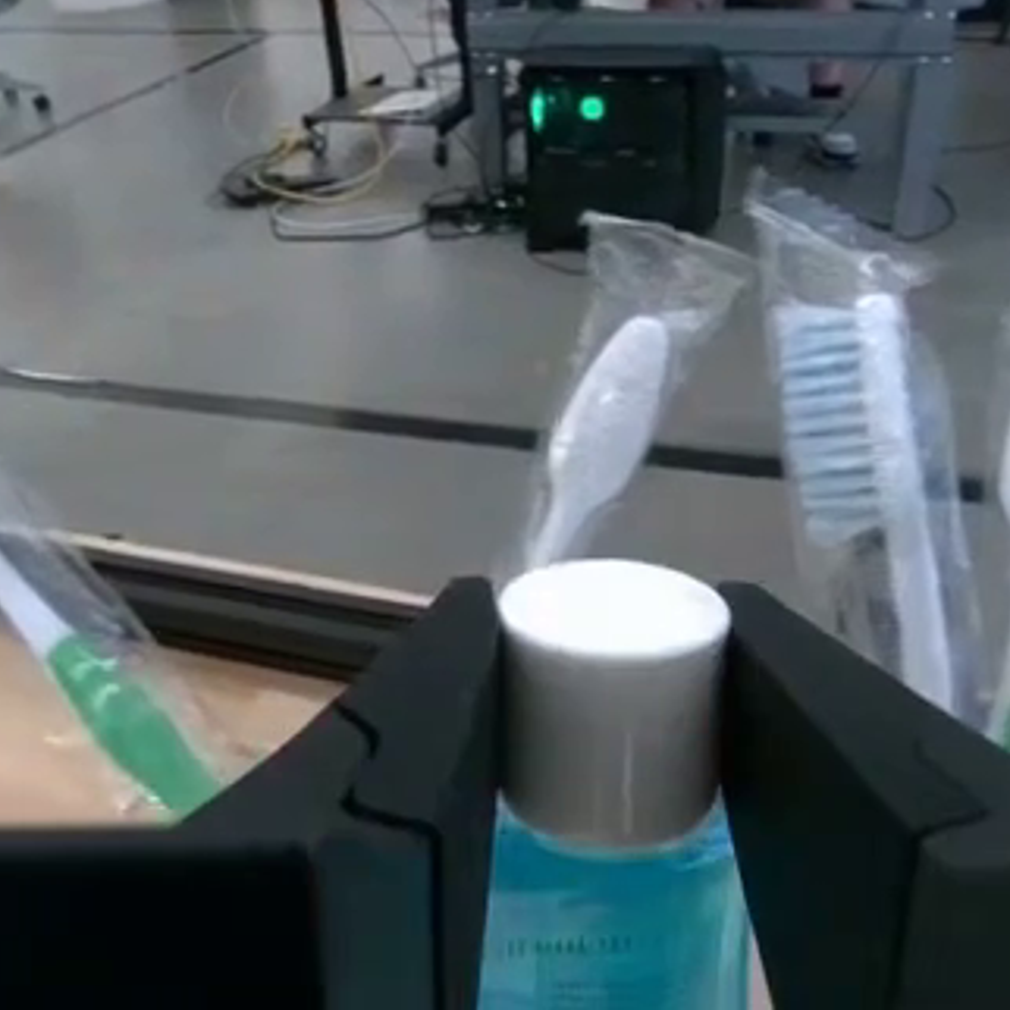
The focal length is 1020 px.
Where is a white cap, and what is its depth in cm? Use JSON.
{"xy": [616, 622], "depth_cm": 9.4}
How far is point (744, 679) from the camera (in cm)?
8.7
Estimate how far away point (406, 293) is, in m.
2.631
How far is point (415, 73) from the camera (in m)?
3.797
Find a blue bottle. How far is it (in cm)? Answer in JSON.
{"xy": [616, 926], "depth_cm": 9.7}
